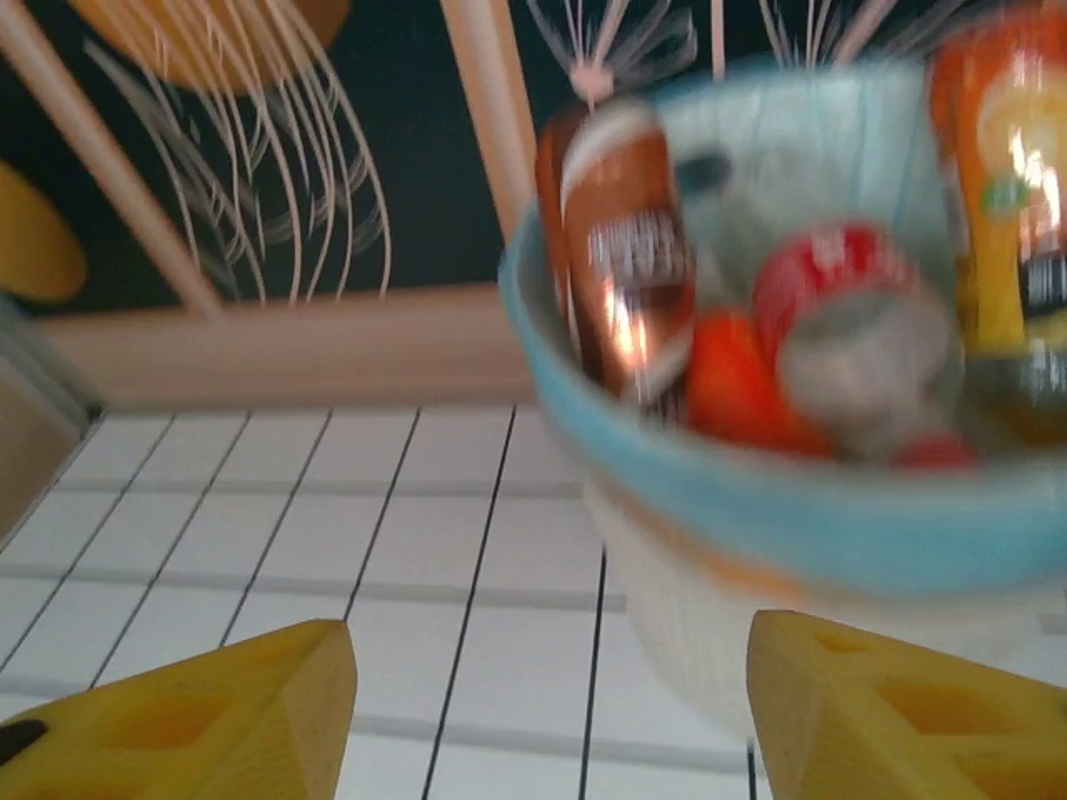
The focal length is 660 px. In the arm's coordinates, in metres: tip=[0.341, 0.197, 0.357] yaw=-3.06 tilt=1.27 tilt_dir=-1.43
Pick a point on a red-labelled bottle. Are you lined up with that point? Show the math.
Red-labelled bottle: at (842, 300)
Where the gripper would land if lowered straight down: below the picture
Error right in the picture: about 0.096 m
Error up in the picture: about 0.149 m
Picture right, in the arm's axes = (cos(yaw), sin(yaw)) = (cos(-3.06), sin(-3.06)) = (-0.997, -0.082)
Picture up, in the arm's axes = (-sin(yaw), cos(yaw)) = (0.082, -0.997)
Move = error right * picture right + error up * picture up = 0.096 * (-0.997, -0.082) + 0.149 * (0.082, -0.997) = (-0.083, -0.156) m
New position = tip + move = (0.341, 0.197) + (-0.083, -0.156) = (0.258, 0.041) m
Length of the move = sqrt((-0.083)^2 + (-0.156)^2) = 0.177 m
Lined up (within 0.02 m)? 0.177 >= 0.02, so no
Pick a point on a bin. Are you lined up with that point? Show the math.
Bin: at (784, 500)
Where the gripper would land if lowered straight down: below the picture
Error right in the picture: about 0.055 m
Error up in the picture: about 0.070 m
Picture right, in the arm's axes = (cos(yaw), sin(yaw)) = (cos(-3.06), sin(-3.06)) = (-0.997, -0.082)
Picture up, in the arm's axes = (-sin(yaw), cos(yaw)) = (0.082, -0.997)
Move = error right * picture right + error up * picture up = 0.055 * (-0.997, -0.082) + 0.070 * (0.082, -0.997) = (-0.049, -0.074) m
New position = tip + move = (0.341, 0.197) + (-0.049, -0.074) = (0.292, 0.123) m
Length of the move = sqrt((-0.049)^2 + (-0.074)^2) = 0.089 m
Lined up (within 0.02 m)? 0.089 >= 0.02, so no
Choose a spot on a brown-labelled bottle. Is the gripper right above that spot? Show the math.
Brown-labelled bottle: at (626, 250)
Where the gripper would land if lowered straight down: below the picture
Error right in the picture: about 0.025 m
Error up in the picture: about 0.179 m
Picture right, in the arm's axes = (cos(yaw), sin(yaw)) = (cos(-3.06), sin(-3.06)) = (-0.997, -0.082)
Picture up, in the arm's axes = (-sin(yaw), cos(yaw)) = (0.082, -0.997)
Move = error right * picture right + error up * picture up = 0.025 * (-0.997, -0.082) + 0.179 * (0.082, -0.997) = (-0.010, -0.181) m
New position = tip + move = (0.341, 0.197) + (-0.010, -0.181) = (0.331, 0.016) m
Length of the move = sqrt((-0.010)^2 + (-0.181)^2) = 0.181 m
Lined up (within 0.02 m)? 0.181 >= 0.02, so no
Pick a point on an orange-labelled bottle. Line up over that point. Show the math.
Orange-labelled bottle: at (1001, 167)
Where the gripper would land if lowered straight down: below the picture
Error right in the picture: about 0.170 m
Error up in the picture: about 0.198 m
Picture right, in the arm's axes = (cos(yaw), sin(yaw)) = (cos(-3.06), sin(-3.06)) = (-0.997, -0.082)
Picture up, in the arm's axes = (-sin(yaw), cos(yaw)) = (0.082, -0.997)
Move = error right * picture right + error up * picture up = 0.170 * (-0.997, -0.082) + 0.198 * (0.082, -0.997) = (-0.153, -0.211) m
New position = tip + move = (0.341, 0.197) + (-0.153, -0.211) = (0.188, -0.014) m
Length of the move = sqrt((-0.153)^2 + (-0.211)^2) = 0.261 m
Already lined up (within 0.02 m)? 0.261 >= 0.02, so no
